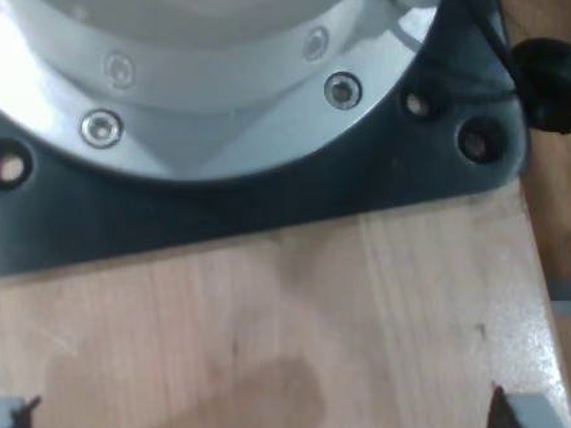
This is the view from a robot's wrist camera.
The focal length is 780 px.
the surface at (394, 142) camera range: 0.175 m
lens-to-surface at (395, 311) distance: 0.192 m
larger camera distance the surface at (228, 66) or the surface at (292, 167): the surface at (292, 167)
the surface at (216, 75) compared to the surface at (302, 248), nearer: the surface at (216, 75)
the surface at (463, 332) depth value: 0.194 m
